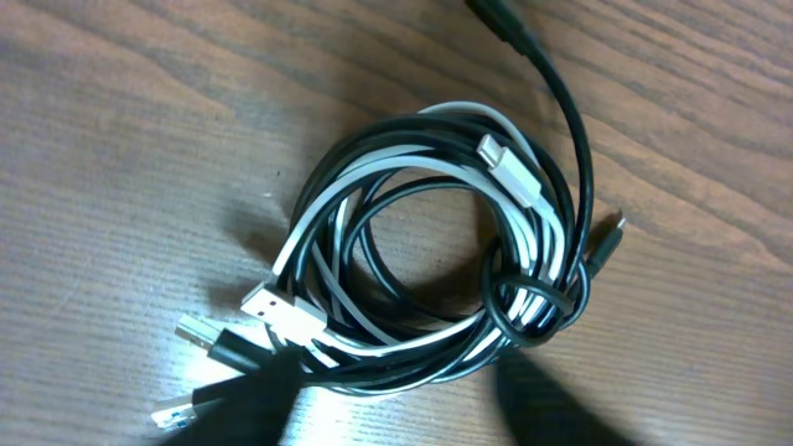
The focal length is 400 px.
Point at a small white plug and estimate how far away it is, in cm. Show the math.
Position in the image: (508, 169)
Edges: (481, 141), (537, 200)
Span in the image = √((537 - 481)² + (200 - 141)²) = 81 px
Actual span ≈ 2.4 cm
Distance from the camera = focal length · actual span / span in the image = 400 · 2.4 / 81 = 11.9 cm
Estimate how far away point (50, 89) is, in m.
0.14
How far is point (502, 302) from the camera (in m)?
0.14
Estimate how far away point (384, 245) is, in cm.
17.1
